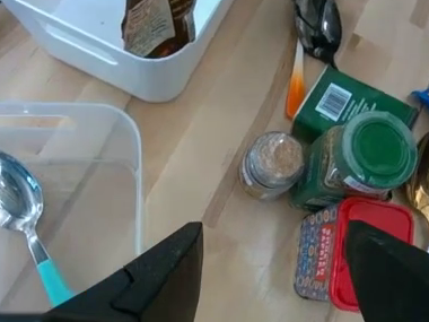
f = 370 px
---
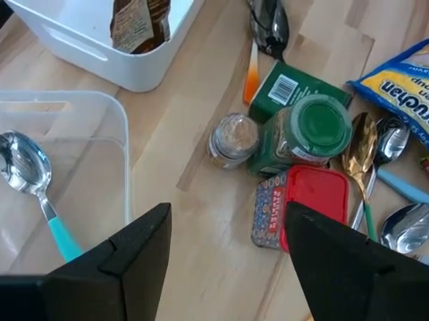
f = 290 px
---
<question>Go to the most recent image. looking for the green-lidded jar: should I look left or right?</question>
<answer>right</answer>
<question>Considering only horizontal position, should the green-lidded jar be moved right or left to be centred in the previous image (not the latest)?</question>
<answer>left</answer>
